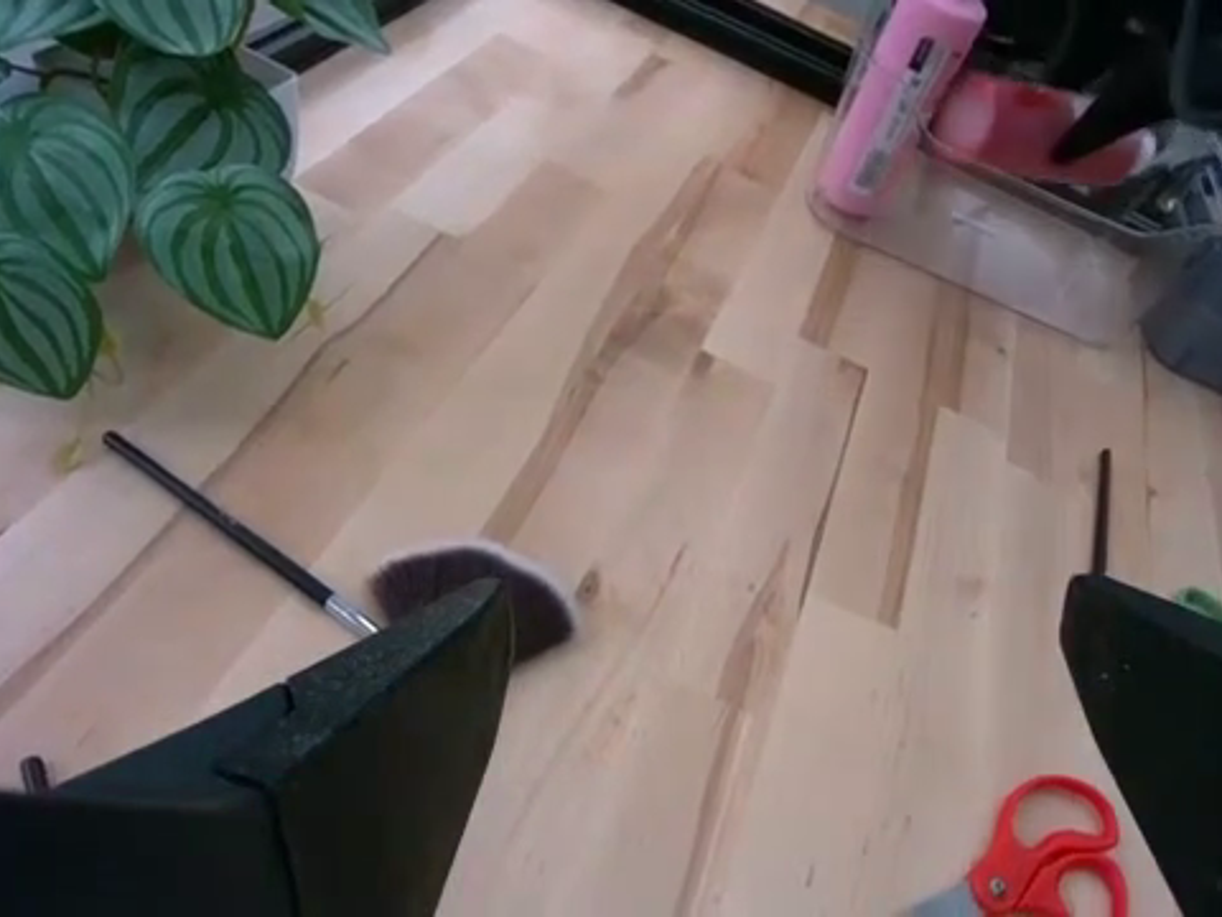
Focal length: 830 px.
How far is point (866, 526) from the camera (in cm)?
38.6
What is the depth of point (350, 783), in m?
0.070
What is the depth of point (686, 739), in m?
0.296
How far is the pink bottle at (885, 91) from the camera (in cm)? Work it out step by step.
True size ≈ 4.6 cm
Opposite edges: (858, 76), (924, 114)
Apparent size = √((924 - 858)² + (114 - 76)²) = 76 px
Depth = focal length × true size / apparent size = 830 × 4.6 / 76 = 50.2 cm
